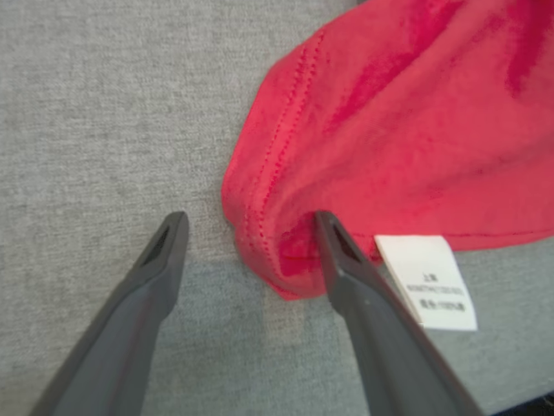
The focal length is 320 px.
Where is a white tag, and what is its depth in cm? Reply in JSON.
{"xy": [417, 255], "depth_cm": 10.5}
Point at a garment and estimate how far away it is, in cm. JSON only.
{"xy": [460, 117], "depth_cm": 11.2}
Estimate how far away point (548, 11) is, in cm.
11.0
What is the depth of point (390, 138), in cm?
11.0
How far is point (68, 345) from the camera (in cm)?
9.8
